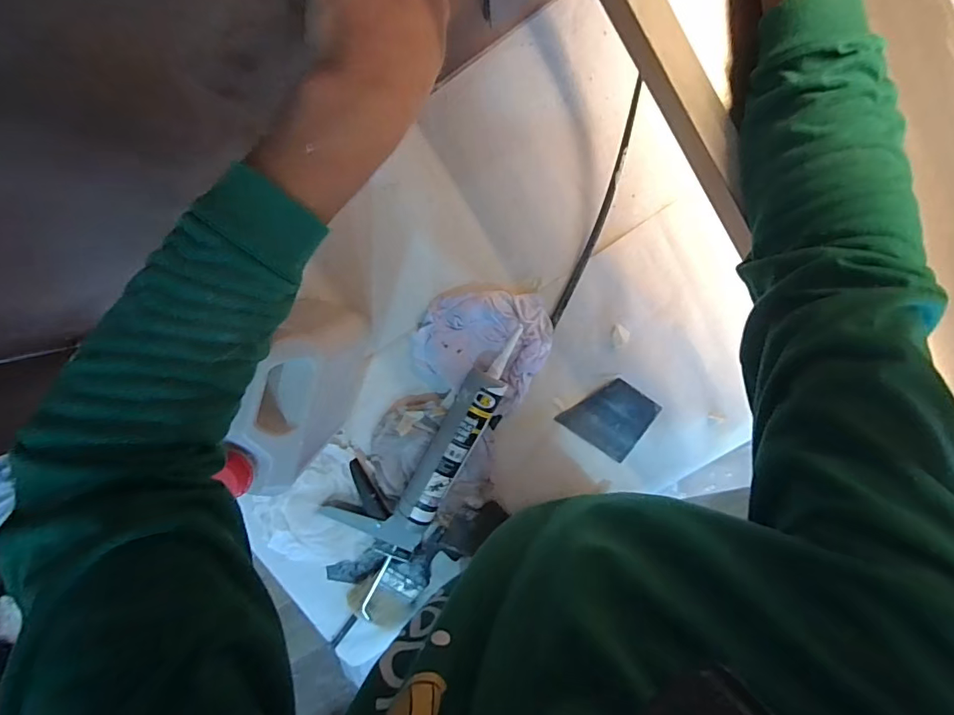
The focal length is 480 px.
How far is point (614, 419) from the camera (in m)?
0.674
